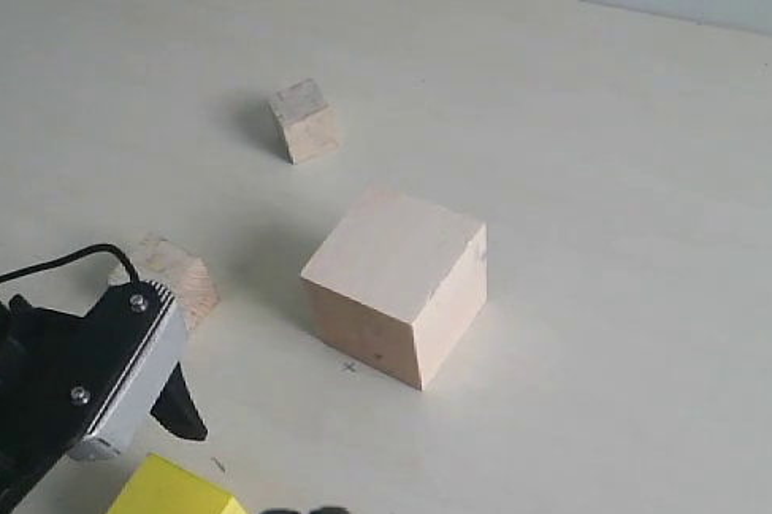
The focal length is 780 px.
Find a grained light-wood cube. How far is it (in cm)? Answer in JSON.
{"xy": [398, 276], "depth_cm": 44.7}
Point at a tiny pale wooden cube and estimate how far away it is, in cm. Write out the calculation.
Location: (300, 107)
Edge pixels: (292, 87), (318, 155)
Apparent size = √((318 - 292)² + (155 - 87)²) = 73 px
True size ≈ 5.5 cm
Depth = focal length × true size / apparent size = 780 × 5.5 / 73 = 58.8 cm
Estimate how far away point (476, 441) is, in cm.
47.1
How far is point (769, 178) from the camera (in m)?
0.53
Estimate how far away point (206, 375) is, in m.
0.54
